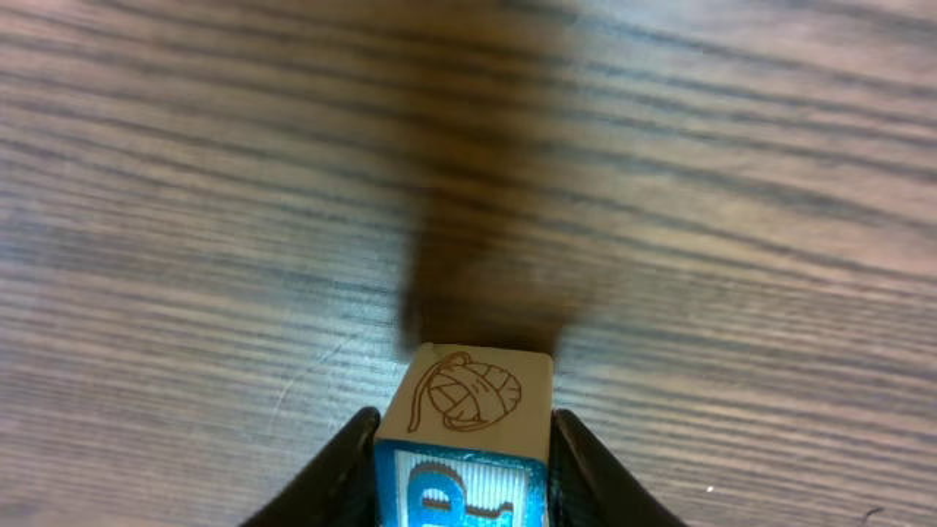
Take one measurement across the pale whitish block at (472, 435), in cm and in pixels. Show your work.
Actual size ~ 2.9 cm
Edge pixels: (376, 435), (548, 435)
Apparent size = 548 - 376 = 172 px
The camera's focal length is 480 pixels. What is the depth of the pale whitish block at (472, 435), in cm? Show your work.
Distance from the camera = focal length * actual size / apparent size = 480 * 2.9 / 172 = 8.1 cm
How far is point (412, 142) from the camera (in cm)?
8.9
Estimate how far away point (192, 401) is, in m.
0.118
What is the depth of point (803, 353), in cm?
10.3
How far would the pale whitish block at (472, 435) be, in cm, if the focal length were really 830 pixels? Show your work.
Distance from the camera = focal length * actual size / apparent size = 830 * 2.9 / 172 = 14.0 cm
